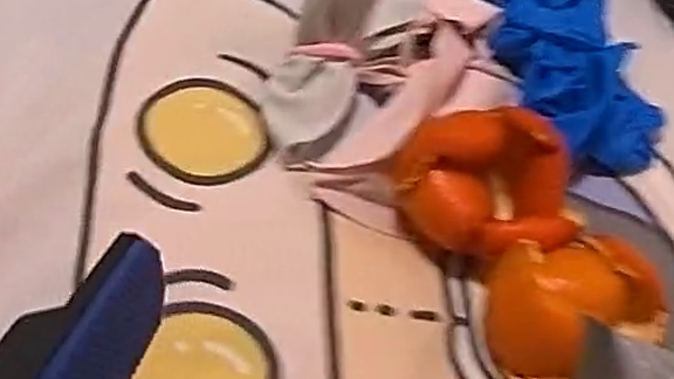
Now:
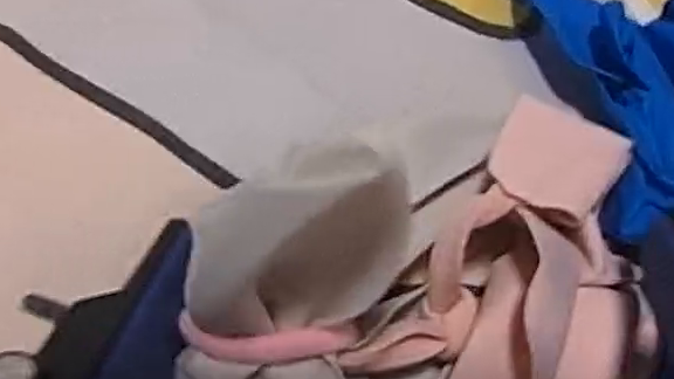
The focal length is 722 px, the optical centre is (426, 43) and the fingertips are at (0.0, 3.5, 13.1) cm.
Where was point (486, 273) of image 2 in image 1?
[424, 45]
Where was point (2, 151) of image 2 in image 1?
[211, 9]
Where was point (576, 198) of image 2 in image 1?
[469, 22]
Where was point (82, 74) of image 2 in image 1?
out of view
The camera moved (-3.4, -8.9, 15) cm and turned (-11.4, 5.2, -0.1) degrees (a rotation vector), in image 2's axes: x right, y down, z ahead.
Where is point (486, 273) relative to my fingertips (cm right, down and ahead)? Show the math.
Match in image 1: (424, 45)
Lens distortion: small
With the camera's turn undone = (424, 45) rotated by (11.4, -5.2, 0.1) degrees = (357, -101)
Shift in y = -101 - 273 = -374 px
Pixels from centre = -101 - 43 = -144 px
Depth = (focal length * move down - pixels from centre * move ahead) / shift = (722 * (-8.9) - (-144) * 15) / (-374) = (-6425.8 - (-2160)) / (-374) = -4265.8 / (-374) = 11.4 cm
Right of the camera ≈ 1.0 cm
Down from the camera ≈ 3.8 cm
From the fingertips = (right, down, depth) - fingertips = (1.0, 3.8, 11.4) - (0.0, 3.5, 13.1) = (1.0, 0.3, -1.7) cm
Between the fingers? yes
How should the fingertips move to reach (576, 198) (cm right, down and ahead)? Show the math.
Match in image 1: (469, 22)
Lens distortion: small
With the camera's turn undone = (469, 22) rotated by (11.4, -5.2, 0.1) degrees = (404, -125)
Shift in y = -125 - 198 = -323 px
Pixels from centre = -125 - 43 = -168 px
Depth = (focal length * move down - pixels from centre * move ahead) / shift = (722 * (-8.9) - (-168) * 15) / (-323) = (-6425.8 - (-2520)) / (-323) = -3905.8 / (-323) = 12.1 cm
Right of the camera = (x - centre x) * depth / focal length = (576 - 426) * 12.1 / 722 = 2.5 cm
Down from the camera = (y - centre y) * depth / focal length = (198 - 43) * 12.1 / 722 = 2.6 cm
From the fingertips = (right, down, depth) - fingertips = (2.5, 2.6, 12.1) - (0.0, 3.5, 13.1) = (2.5, -0.9, -1.0) cm
Between the fingers? maybe
